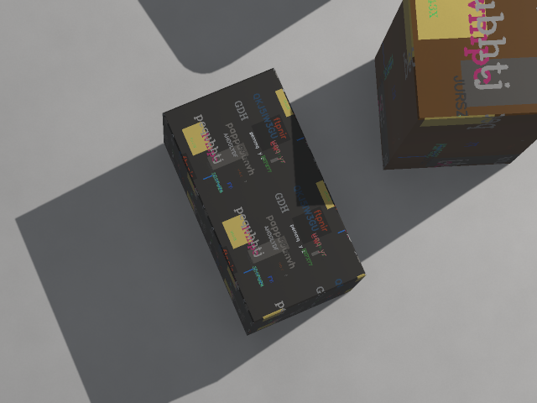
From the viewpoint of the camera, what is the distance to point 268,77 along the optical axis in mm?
818

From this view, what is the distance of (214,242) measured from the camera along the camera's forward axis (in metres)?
0.826

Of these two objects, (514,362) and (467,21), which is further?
(514,362)

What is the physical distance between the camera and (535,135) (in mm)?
820

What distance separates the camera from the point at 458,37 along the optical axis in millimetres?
770

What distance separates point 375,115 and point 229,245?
0.148 metres

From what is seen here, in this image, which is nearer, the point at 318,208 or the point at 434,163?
the point at 318,208

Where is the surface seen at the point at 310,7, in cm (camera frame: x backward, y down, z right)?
(-90.7, -11.6, 2.5)

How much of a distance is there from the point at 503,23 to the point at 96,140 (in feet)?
0.830

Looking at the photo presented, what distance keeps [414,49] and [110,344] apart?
0.815 ft

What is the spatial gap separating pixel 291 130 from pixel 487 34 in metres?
0.118

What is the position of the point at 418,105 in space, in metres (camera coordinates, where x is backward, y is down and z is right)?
(-0.763, -0.048, 0.075)

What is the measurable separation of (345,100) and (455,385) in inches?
7.04

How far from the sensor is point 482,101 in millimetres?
765

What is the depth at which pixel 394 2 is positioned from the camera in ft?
2.988

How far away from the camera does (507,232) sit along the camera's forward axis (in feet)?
2.921

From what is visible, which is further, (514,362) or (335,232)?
(514,362)

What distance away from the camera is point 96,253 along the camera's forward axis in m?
0.874

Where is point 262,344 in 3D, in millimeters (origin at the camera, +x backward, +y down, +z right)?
(-871, 82, -4)

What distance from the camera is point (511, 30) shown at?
0.773 metres

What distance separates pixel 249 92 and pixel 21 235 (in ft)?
0.537
